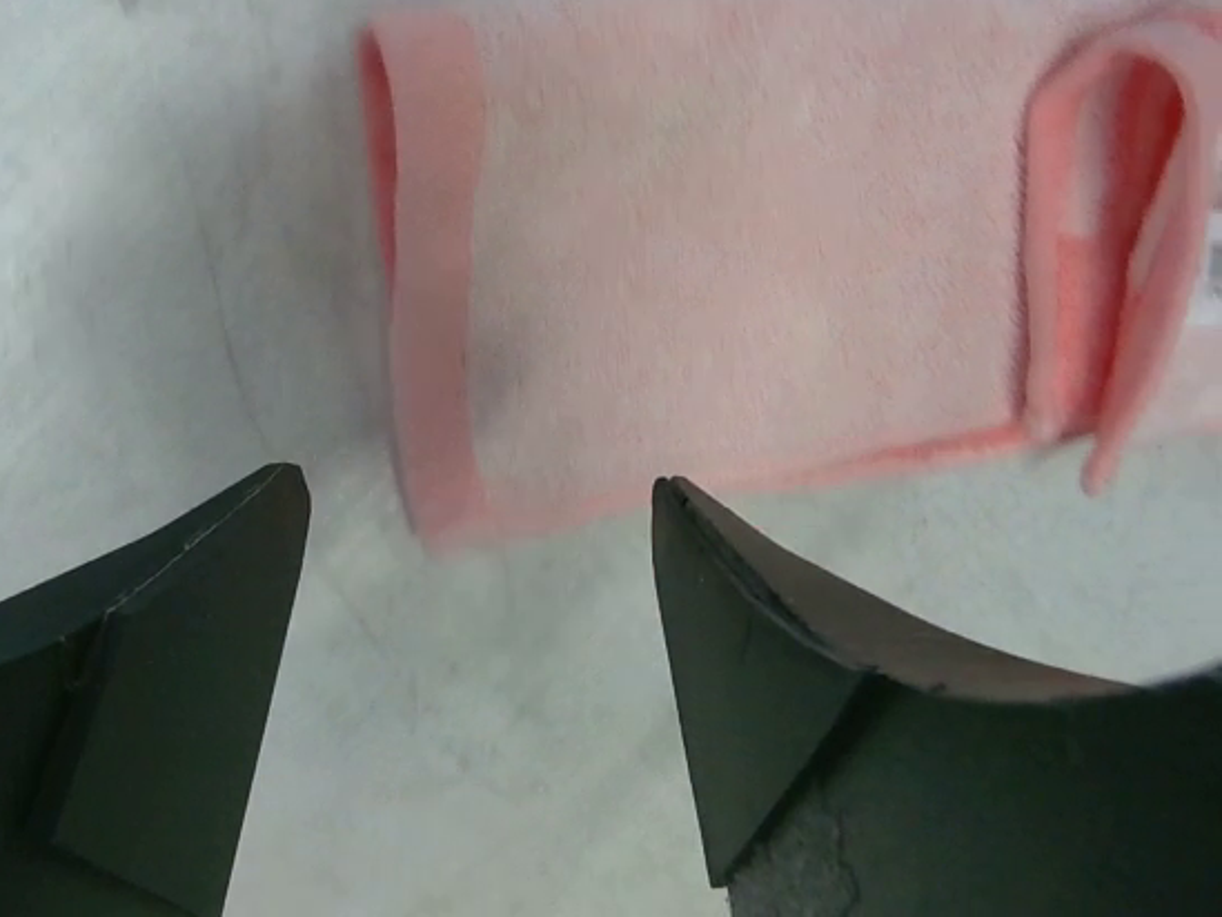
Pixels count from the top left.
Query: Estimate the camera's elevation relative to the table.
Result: around 182 millimetres
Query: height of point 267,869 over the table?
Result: around 0 millimetres
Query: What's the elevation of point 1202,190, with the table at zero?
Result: around 29 millimetres
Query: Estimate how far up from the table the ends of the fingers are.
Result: around 47 millimetres
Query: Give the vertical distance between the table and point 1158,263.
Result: around 21 millimetres
